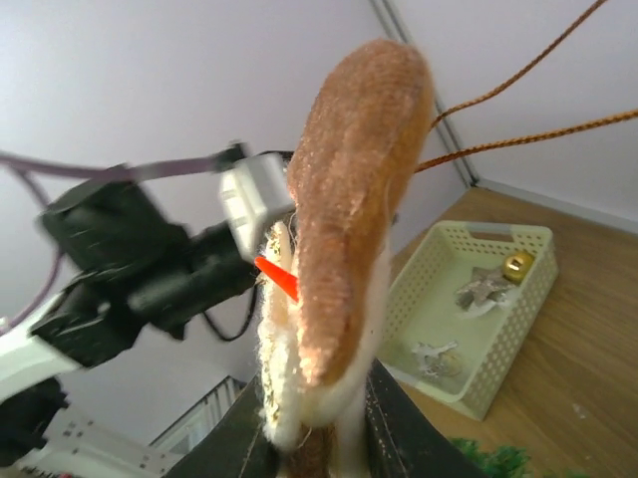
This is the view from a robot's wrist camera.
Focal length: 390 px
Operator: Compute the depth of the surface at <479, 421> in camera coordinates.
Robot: The camera sees the surface at <479, 421> at a depth of 0.510 meters.
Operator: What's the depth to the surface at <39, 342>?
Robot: The range from the camera to the surface at <39, 342> is 0.312 meters.
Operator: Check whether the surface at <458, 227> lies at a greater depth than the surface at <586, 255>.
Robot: Yes
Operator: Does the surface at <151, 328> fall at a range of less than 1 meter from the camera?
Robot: Yes
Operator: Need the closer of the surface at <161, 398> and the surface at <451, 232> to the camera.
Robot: In the depth comparison of the surface at <161, 398> and the surface at <451, 232>, the closer one is the surface at <451, 232>.
